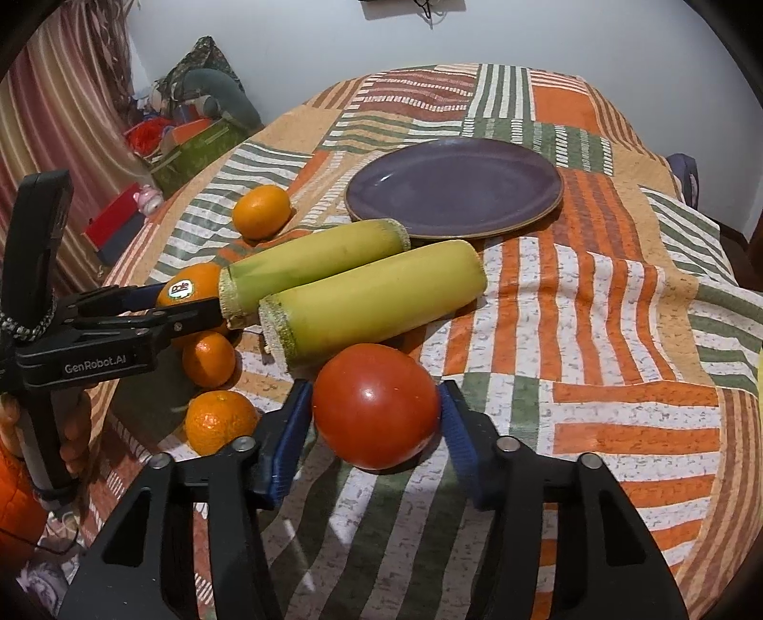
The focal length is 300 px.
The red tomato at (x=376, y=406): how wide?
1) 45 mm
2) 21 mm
1
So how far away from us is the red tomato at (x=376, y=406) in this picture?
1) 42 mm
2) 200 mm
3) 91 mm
3
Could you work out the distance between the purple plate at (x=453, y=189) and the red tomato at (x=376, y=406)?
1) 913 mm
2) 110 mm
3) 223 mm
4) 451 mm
3
